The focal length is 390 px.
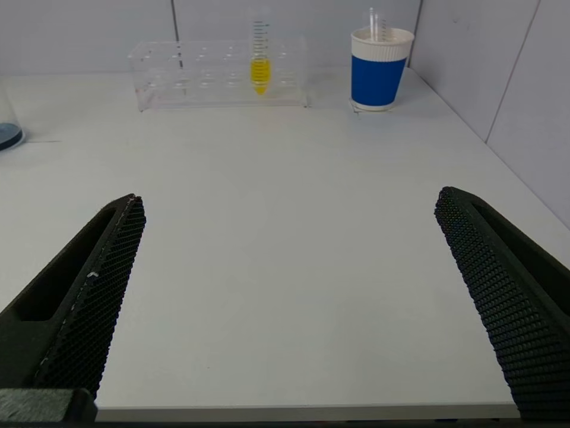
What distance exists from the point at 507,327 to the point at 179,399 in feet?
0.61

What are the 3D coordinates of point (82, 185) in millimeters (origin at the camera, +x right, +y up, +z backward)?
(-209, 30, -385)

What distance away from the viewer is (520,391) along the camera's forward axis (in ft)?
0.29

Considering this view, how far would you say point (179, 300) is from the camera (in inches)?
10.72

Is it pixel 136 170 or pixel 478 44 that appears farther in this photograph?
pixel 478 44

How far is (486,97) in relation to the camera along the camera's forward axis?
0.46 meters

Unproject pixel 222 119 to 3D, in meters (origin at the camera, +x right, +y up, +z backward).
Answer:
(-0.084, 0.126, -0.511)

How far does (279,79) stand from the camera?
1.748 ft

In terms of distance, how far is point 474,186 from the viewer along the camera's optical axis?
0.39 metres

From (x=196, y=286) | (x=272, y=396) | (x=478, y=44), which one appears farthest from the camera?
(x=478, y=44)

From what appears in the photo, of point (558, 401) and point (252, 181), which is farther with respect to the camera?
point (252, 181)

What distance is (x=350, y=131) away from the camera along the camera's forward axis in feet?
1.59

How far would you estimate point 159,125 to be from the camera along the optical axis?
496mm

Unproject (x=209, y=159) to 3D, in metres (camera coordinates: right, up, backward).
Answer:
(-0.085, 0.061, -0.429)

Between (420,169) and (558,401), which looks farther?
(420,169)

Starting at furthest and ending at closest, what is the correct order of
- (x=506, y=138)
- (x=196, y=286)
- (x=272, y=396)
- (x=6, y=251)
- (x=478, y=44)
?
(x=478, y=44) > (x=506, y=138) > (x=6, y=251) > (x=196, y=286) > (x=272, y=396)

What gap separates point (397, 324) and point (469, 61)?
38.6 cm

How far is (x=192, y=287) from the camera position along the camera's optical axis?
28.3 centimetres

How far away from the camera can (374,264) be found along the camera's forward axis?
0.31 m

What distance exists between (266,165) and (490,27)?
29.8 centimetres

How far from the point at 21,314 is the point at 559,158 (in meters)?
0.41

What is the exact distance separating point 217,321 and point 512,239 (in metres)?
0.20

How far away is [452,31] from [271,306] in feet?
1.55
